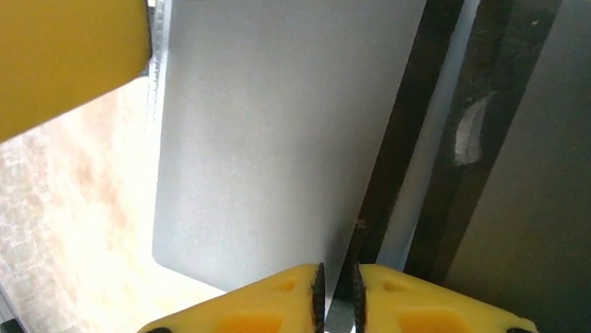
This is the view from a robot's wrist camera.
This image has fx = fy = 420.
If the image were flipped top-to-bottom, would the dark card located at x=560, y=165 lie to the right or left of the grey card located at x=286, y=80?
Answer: right
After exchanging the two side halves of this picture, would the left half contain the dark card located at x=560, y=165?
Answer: yes
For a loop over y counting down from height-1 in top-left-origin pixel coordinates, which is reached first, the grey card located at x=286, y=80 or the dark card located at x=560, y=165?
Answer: the dark card
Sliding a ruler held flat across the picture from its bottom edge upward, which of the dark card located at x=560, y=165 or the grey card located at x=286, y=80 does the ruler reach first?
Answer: the dark card
